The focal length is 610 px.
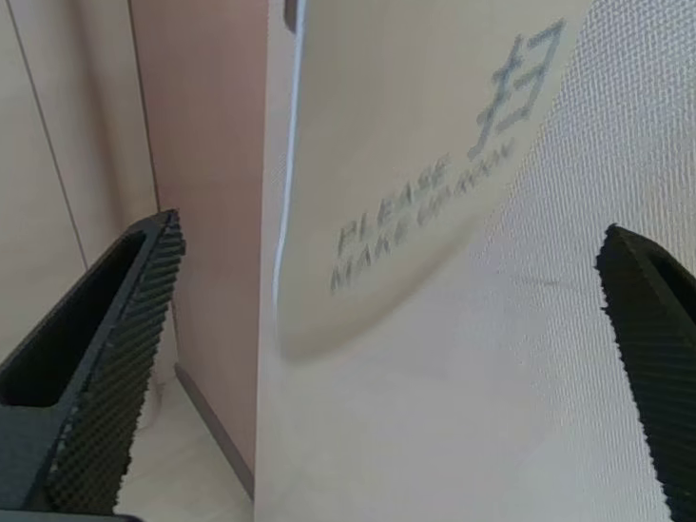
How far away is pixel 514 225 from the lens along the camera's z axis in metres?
0.212

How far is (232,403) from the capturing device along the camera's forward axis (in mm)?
873

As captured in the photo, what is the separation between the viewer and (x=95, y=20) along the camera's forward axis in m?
0.570

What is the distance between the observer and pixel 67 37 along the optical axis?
1.789ft

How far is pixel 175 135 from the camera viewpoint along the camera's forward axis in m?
0.644

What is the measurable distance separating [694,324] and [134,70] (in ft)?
2.137

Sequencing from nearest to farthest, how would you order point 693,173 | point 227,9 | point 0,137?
point 693,173, point 227,9, point 0,137

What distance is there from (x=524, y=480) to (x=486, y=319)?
0.083 metres

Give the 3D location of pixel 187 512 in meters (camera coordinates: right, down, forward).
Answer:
(-0.247, 0.387, 0.926)

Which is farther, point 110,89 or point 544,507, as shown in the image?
point 110,89

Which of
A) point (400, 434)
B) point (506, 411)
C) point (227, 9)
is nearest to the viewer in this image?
point (506, 411)

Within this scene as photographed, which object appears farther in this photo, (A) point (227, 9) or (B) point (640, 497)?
(A) point (227, 9)

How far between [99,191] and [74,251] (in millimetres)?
82

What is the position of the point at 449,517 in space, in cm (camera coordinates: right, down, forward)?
(5.7, 14.6, 34.7)

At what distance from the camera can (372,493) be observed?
426mm

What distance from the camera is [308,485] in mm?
538

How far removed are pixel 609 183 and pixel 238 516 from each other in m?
0.887

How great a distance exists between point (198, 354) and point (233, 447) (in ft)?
0.521

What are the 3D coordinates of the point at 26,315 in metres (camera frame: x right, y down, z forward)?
(-0.381, 0.064, 0.710)

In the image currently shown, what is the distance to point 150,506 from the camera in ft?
3.064

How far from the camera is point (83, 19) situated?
0.553 meters

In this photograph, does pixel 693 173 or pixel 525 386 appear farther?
pixel 525 386

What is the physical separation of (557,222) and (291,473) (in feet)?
1.458
